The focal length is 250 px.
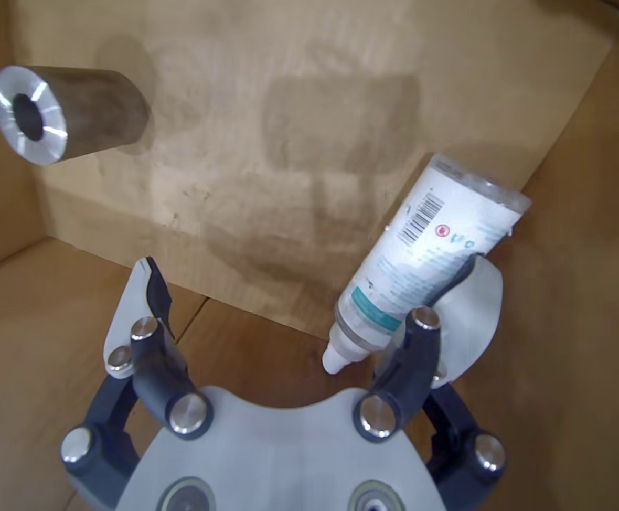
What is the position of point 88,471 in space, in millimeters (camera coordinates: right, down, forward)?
(-53, 53, 54)

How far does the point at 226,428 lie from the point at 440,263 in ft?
0.315

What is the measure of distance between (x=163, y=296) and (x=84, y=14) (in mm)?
143

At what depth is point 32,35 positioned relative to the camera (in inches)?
3.95

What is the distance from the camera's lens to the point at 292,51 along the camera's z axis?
3.85 inches

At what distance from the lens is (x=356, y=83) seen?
102mm

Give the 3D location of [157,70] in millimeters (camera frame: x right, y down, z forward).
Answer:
(-74, -90, 107)

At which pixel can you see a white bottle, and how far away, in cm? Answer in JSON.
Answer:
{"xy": [427, 253], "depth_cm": 10.7}

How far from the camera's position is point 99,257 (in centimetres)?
17.5

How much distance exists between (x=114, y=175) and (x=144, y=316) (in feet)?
0.357

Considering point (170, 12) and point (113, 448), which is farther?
point (170, 12)

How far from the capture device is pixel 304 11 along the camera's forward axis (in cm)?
9.0

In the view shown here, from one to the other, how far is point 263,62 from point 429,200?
0.093 metres

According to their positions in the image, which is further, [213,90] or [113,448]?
[213,90]

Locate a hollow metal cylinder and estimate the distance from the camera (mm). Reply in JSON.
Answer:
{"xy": [65, 115], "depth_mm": 83}

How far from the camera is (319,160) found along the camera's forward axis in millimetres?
121

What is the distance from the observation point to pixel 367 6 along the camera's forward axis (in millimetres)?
86

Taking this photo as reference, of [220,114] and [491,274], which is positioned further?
[220,114]

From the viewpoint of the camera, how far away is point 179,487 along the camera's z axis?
0.049 m
